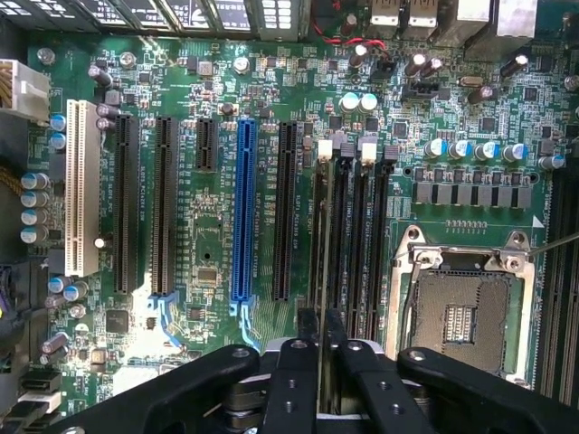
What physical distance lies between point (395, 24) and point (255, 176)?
97mm

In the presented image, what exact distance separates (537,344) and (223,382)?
18.1 cm

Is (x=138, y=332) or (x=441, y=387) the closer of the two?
(x=441, y=387)

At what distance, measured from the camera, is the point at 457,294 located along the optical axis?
0.607ft

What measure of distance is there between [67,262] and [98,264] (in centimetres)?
1.5

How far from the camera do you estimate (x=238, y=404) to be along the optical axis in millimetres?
97

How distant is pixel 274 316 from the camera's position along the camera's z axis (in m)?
0.19

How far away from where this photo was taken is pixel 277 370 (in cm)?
9.5

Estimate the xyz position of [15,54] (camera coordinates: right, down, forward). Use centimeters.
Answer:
(-13.6, -8.3, 17.5)

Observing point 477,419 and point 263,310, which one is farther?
point 263,310

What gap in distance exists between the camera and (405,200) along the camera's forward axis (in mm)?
184

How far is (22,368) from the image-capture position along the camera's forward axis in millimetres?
182

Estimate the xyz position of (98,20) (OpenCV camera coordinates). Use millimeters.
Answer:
(-91, -96, 168)

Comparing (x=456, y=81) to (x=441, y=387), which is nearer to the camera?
(x=441, y=387)

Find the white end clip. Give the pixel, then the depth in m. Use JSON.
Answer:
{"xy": [326, 151], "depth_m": 0.167}

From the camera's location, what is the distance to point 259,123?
181 mm

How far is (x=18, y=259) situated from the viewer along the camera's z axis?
0.17 m

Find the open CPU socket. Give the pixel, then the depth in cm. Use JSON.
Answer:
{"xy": [461, 311], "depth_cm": 18.6}

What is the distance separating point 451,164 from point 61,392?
238 mm
